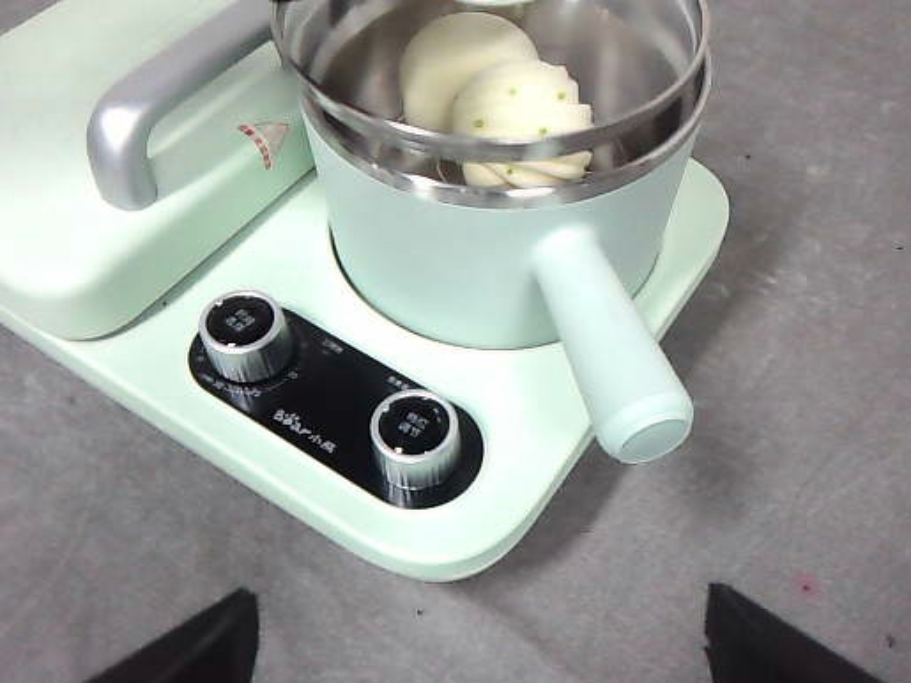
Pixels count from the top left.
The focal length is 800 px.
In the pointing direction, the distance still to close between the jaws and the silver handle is 9.0 in.
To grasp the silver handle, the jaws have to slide left.
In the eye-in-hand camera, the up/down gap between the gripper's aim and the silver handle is 2.8 in up.
